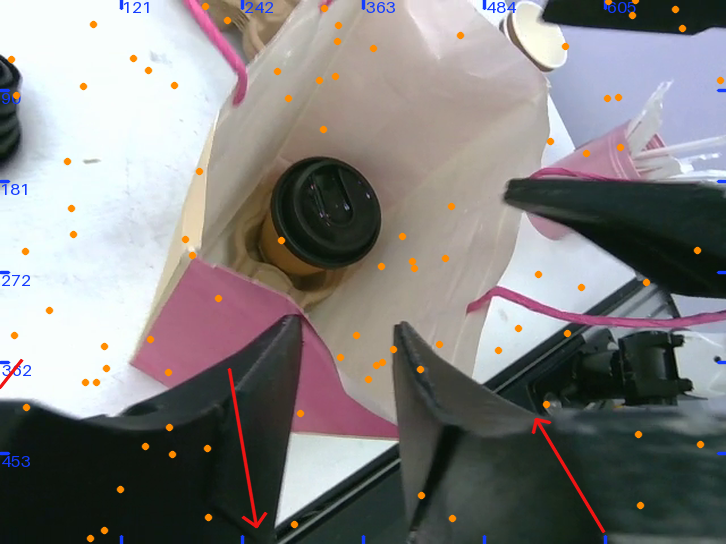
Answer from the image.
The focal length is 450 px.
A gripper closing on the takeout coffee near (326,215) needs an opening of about 84 millimeters.
